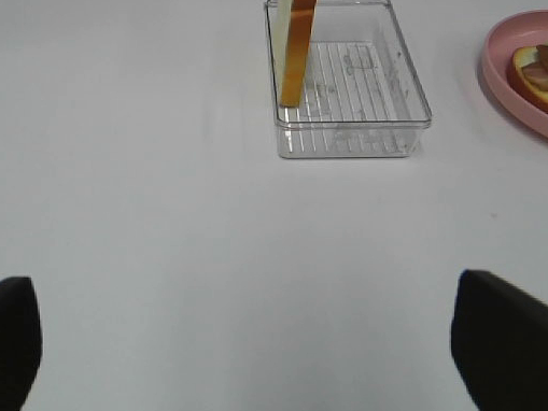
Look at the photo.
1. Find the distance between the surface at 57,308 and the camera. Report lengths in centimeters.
38.0 centimeters
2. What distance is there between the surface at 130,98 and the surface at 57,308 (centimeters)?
22.6 centimeters
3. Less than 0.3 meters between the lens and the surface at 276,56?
no
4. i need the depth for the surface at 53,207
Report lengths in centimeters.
43.2 centimeters
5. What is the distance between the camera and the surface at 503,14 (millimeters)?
638 millimeters
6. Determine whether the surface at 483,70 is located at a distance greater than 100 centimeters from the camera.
no
